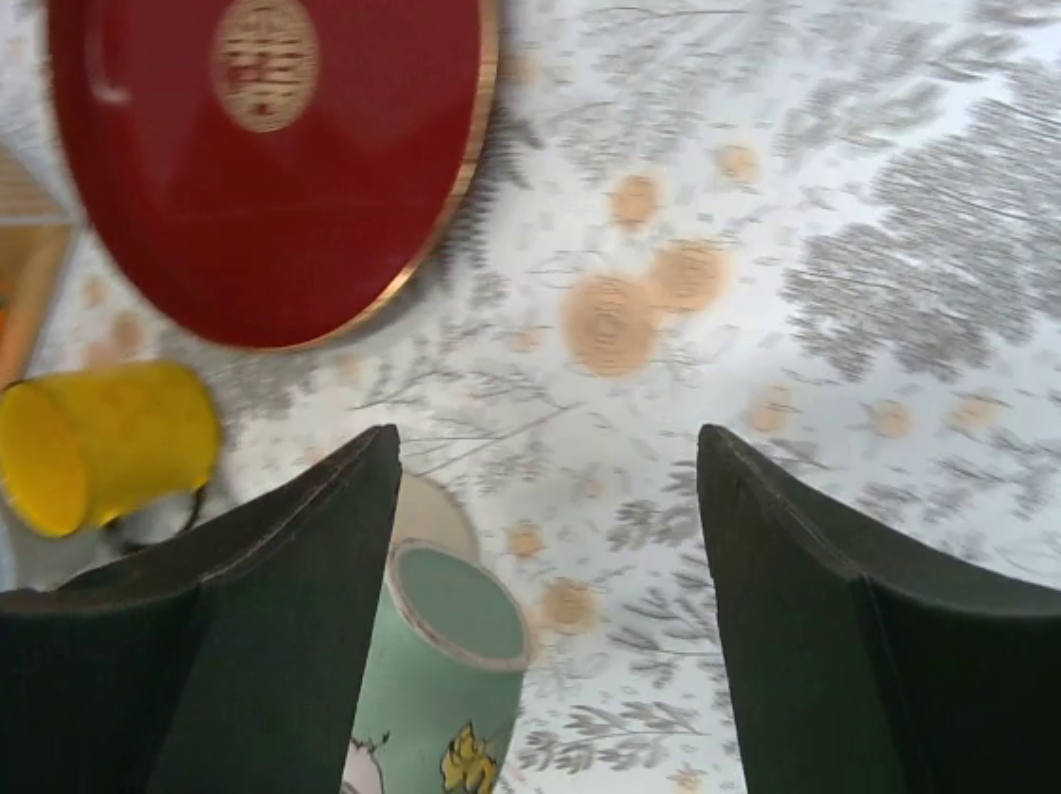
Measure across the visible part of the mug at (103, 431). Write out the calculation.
True span ≈ 7.9 cm
Endpoints: (88, 370), (124, 513)
Span in the image = sqrt((124 - 88)^2 + (513 - 370)^2) = 147 px
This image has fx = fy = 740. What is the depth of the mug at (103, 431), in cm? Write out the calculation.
Distance from the camera = focal length * true span / span in the image = 740 * 7.9 / 147 = 39.8 cm
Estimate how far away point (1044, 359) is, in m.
0.261
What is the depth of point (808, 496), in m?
0.104
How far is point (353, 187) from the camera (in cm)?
37.2
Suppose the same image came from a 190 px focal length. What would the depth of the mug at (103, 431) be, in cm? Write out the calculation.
Distance from the camera = focal length * true span / span in the image = 190 * 7.9 / 147 = 10.2 cm
